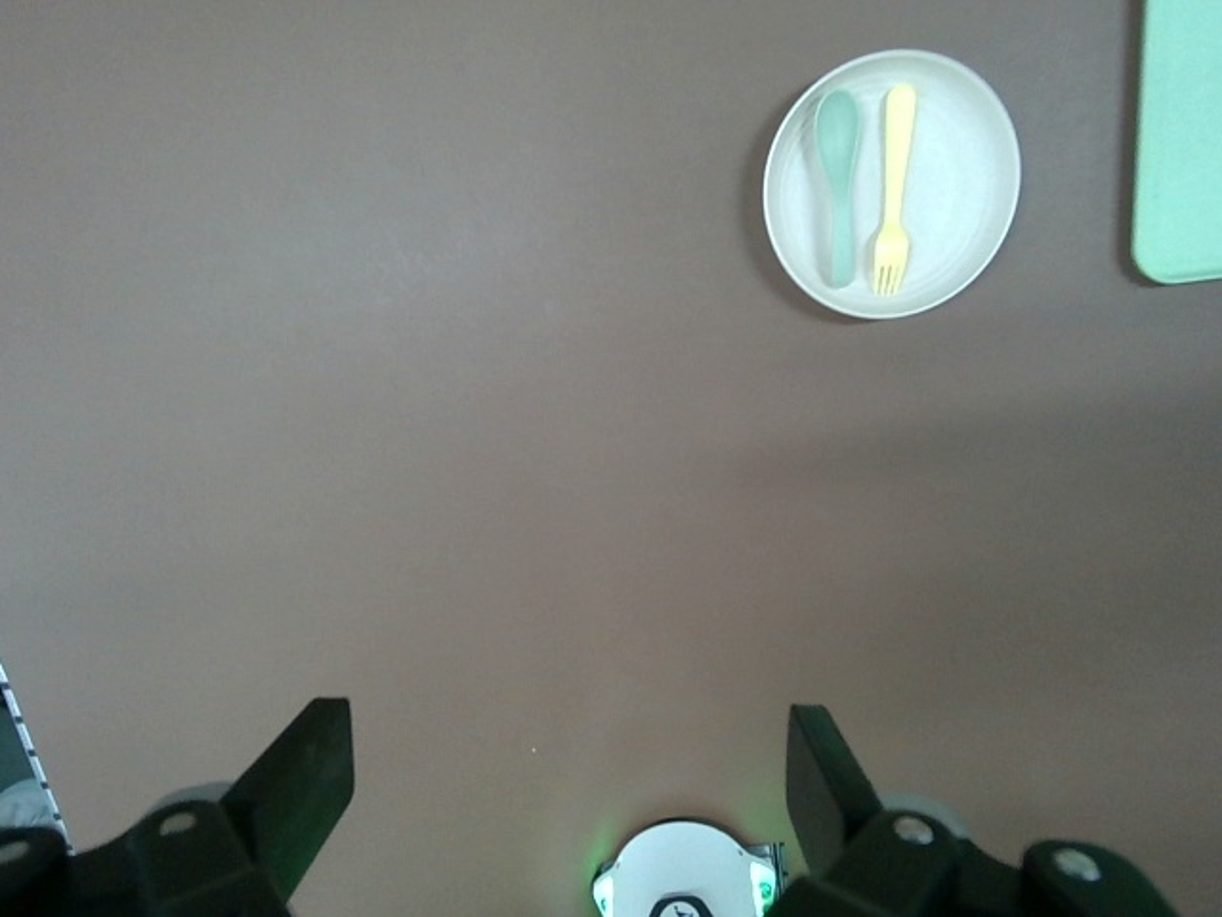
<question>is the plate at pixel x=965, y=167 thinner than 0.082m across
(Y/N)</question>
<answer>N</answer>
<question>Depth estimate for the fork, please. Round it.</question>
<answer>0.58m</answer>
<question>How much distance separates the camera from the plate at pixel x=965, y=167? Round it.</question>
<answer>0.59m</answer>
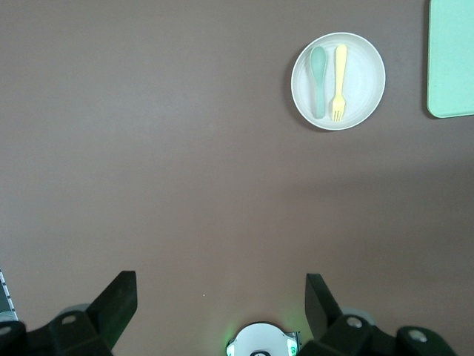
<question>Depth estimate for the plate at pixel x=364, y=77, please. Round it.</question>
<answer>0.62m</answer>
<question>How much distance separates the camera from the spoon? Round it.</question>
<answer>0.60m</answer>
